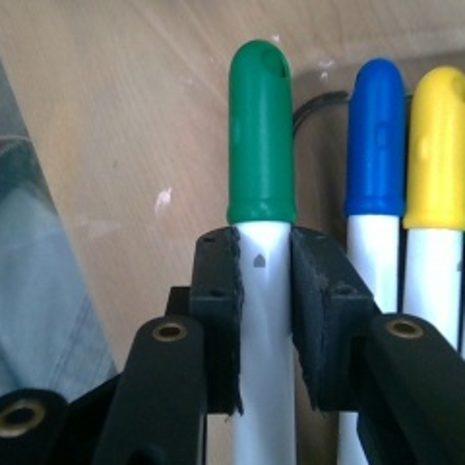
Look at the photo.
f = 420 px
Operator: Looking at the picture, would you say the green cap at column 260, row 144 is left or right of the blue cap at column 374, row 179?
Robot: Left.
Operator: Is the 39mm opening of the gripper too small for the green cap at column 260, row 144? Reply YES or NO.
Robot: NO.
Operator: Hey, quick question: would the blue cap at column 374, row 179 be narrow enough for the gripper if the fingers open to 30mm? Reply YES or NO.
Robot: YES.
